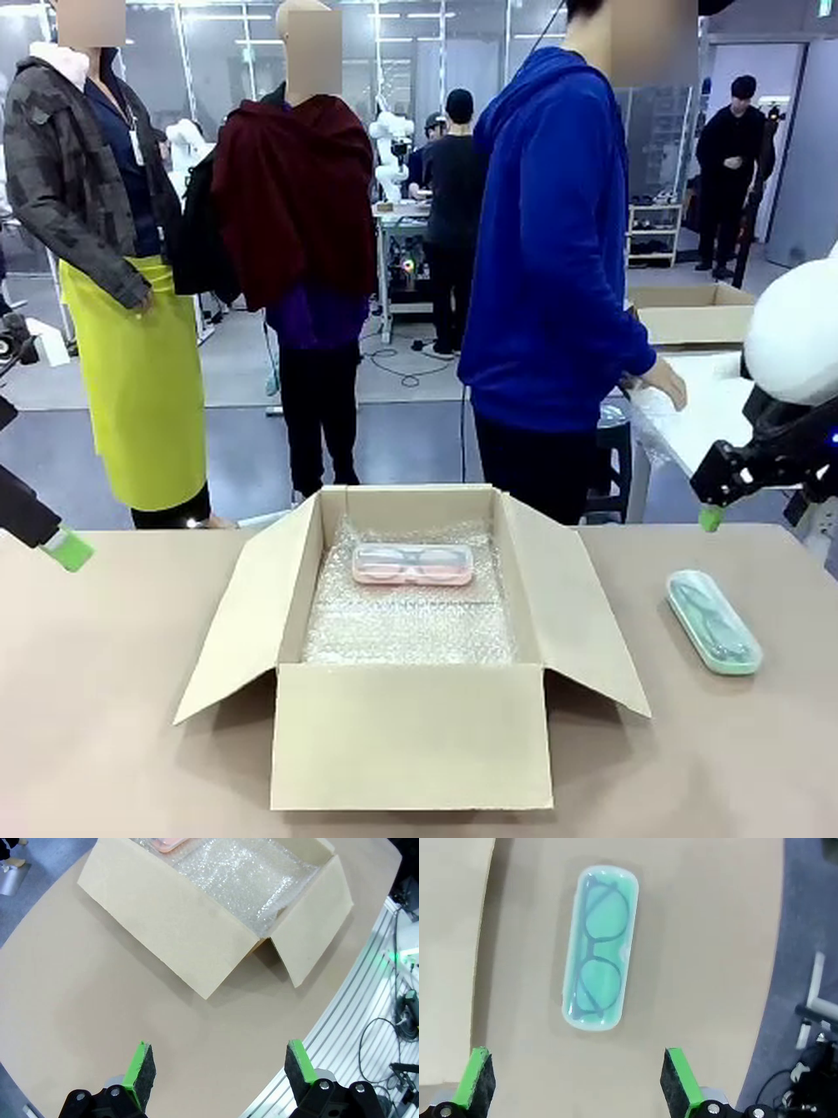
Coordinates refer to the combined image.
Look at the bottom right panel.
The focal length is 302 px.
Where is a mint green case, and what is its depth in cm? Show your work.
Pixel: (601, 949)
Opposite edges: (588, 1030), (611, 865)
Span in the image = √((611 - 588)² + (1030 - 865)²) = 167 px
True span ≈ 17.3 cm
Distance = focal length · true span / span in the image = 302 · 17.3 / 167 = 31.3 cm
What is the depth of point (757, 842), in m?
0.303
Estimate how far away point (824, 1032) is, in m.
1.209
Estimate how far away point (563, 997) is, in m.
0.314
